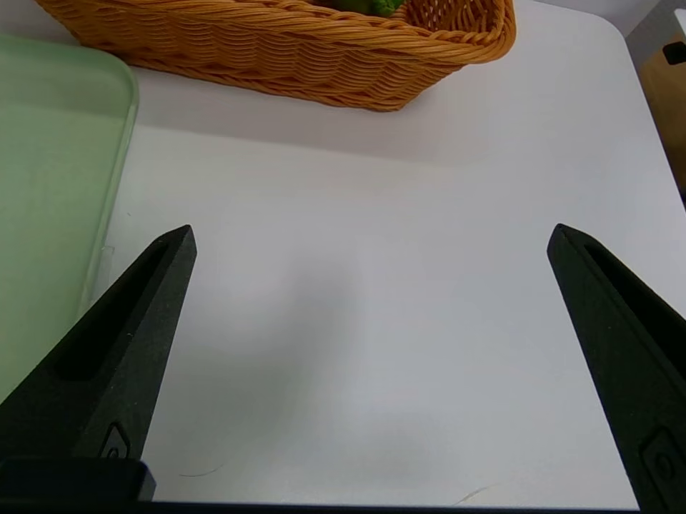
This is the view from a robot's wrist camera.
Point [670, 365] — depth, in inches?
3.2 in

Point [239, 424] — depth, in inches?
8.8 in

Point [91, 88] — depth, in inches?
11.4 in

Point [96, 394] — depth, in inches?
2.9 in

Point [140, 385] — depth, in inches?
3.5 in

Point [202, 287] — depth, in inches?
9.9 in

